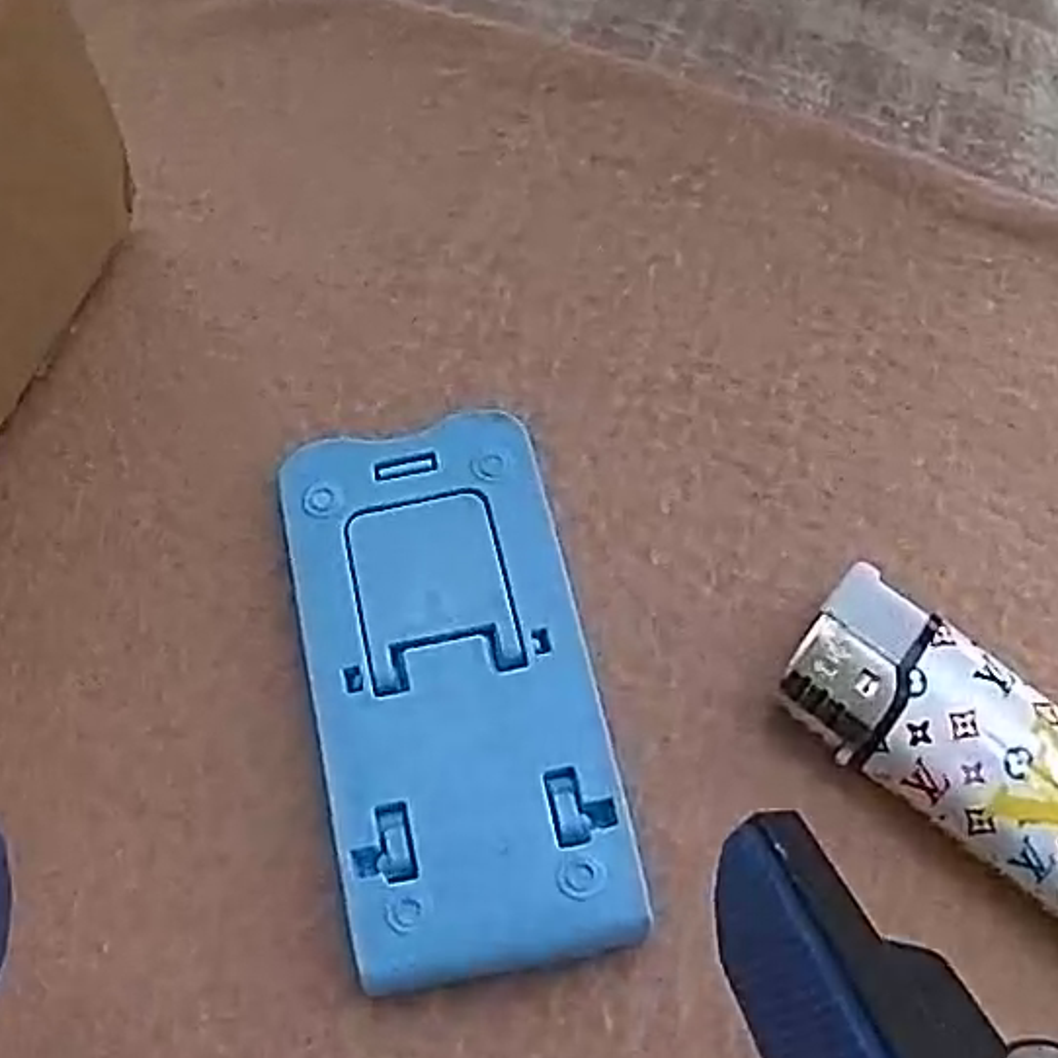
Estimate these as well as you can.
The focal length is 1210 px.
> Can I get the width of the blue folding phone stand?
36 millimetres.
